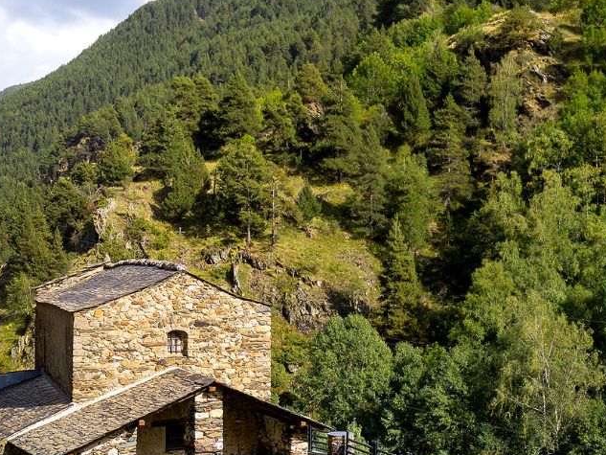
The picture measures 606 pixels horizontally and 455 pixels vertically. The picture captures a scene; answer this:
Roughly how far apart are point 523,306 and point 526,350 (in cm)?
371

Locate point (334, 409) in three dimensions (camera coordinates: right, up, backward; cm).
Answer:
(155, -885, -3386)

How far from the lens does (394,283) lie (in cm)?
4859

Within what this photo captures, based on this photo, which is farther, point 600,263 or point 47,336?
point 600,263

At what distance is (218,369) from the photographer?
20912 millimetres

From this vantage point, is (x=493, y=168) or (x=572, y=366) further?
(x=493, y=168)

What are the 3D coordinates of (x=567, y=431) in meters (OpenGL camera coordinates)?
(11.28, -8.70, -29.30)

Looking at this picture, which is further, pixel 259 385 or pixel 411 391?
pixel 411 391

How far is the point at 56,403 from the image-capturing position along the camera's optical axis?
19450 mm

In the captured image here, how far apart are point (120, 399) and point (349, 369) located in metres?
18.1

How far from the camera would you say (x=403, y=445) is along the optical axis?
3177 cm

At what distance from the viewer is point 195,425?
17943 millimetres

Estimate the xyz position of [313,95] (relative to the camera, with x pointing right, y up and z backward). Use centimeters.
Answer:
(110, 1301, -7081)

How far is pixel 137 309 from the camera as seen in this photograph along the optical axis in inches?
775

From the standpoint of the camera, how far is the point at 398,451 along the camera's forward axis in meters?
31.2

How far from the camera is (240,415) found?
21.1 m

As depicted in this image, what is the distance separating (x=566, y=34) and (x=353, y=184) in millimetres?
29629

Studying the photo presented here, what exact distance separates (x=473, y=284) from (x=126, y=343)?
27517mm

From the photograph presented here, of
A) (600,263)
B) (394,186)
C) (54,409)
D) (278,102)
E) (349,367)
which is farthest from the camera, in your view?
(278,102)

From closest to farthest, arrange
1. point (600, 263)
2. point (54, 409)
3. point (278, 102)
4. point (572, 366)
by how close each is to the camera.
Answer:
point (54, 409), point (572, 366), point (600, 263), point (278, 102)

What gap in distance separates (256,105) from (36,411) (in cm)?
5634

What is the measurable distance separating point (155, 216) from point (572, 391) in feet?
134

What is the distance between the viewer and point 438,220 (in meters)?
58.1
